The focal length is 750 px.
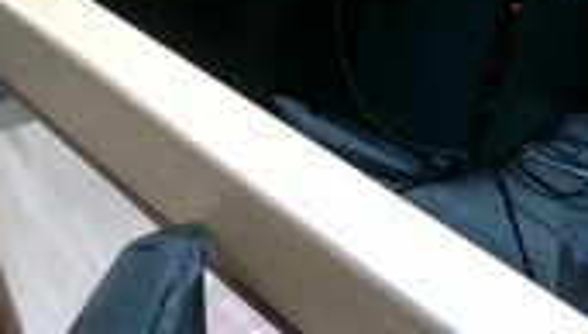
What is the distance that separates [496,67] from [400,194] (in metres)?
0.368

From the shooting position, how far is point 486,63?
1.636 metres

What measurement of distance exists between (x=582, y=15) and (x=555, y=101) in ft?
0.799

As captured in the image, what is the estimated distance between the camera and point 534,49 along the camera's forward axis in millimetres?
1694

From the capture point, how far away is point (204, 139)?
99 millimetres

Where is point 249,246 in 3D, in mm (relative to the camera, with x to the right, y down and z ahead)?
(-6, 10, 97)

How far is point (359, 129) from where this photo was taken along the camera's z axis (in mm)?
1825

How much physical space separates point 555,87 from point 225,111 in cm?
193.2

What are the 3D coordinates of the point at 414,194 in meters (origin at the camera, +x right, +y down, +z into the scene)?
(0.292, 0.069, 1.800)

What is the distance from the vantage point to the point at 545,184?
1.903m

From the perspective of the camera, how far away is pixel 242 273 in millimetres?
102

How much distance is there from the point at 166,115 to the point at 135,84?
0.013 m

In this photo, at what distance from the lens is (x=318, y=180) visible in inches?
3.65

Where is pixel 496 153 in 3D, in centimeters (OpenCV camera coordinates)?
(50.1, -3.1, 183.6)

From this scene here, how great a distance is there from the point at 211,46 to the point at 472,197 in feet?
2.356

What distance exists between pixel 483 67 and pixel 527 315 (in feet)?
5.340

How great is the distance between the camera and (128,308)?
0.076m

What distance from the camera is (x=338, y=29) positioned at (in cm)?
167.8
